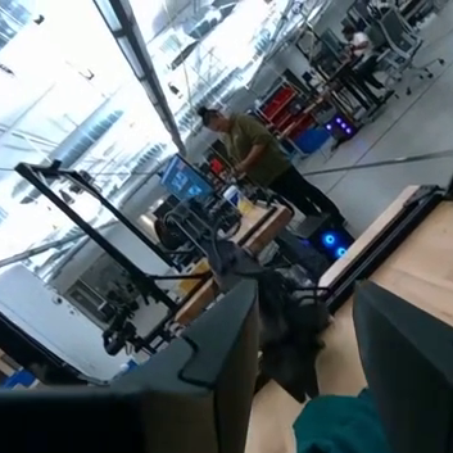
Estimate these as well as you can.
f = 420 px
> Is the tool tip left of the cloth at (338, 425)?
Yep.
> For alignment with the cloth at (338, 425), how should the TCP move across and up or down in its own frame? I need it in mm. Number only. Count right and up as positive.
[65, -321]
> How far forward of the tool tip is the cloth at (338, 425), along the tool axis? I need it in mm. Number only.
271
